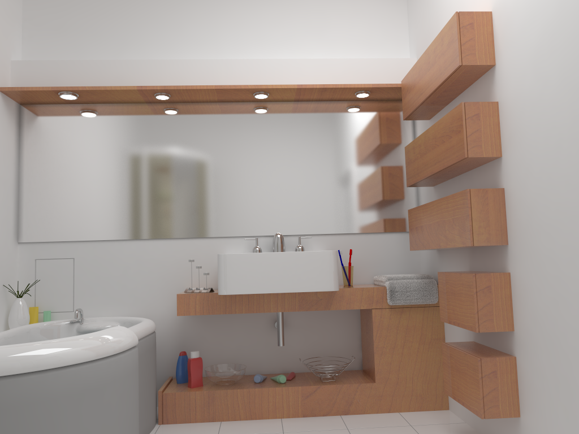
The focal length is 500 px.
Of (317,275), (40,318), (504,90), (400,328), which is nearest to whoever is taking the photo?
(504,90)

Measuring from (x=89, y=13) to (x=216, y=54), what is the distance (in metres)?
0.88

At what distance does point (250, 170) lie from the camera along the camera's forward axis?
3.26m

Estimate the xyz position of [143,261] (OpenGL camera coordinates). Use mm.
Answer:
(-926, -281, -3178)

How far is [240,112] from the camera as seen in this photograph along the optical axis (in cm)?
329

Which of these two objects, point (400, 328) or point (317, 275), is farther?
point (400, 328)

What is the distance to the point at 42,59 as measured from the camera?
10.7 ft

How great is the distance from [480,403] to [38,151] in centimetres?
289

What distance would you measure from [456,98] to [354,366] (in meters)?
1.74

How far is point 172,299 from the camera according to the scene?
3168 millimetres

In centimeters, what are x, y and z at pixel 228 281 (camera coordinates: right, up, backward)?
(-32, -34, -266)

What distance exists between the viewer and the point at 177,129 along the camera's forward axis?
3261mm

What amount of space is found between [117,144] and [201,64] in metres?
0.75

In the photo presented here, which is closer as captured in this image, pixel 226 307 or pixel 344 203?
pixel 226 307

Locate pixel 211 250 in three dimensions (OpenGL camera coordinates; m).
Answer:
(-0.50, -0.21, -3.21)

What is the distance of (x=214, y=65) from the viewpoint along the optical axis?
125 inches

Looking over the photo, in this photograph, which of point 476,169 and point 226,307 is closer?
point 476,169

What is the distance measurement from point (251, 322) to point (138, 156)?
1295 mm

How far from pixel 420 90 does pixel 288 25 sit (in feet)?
3.77

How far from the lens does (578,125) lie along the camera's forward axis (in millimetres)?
1652

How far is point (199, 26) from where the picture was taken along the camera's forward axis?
3339mm

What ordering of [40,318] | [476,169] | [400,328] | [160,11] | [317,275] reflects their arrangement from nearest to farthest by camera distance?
[476,169], [317,275], [400,328], [40,318], [160,11]

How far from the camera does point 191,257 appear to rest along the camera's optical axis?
320 cm
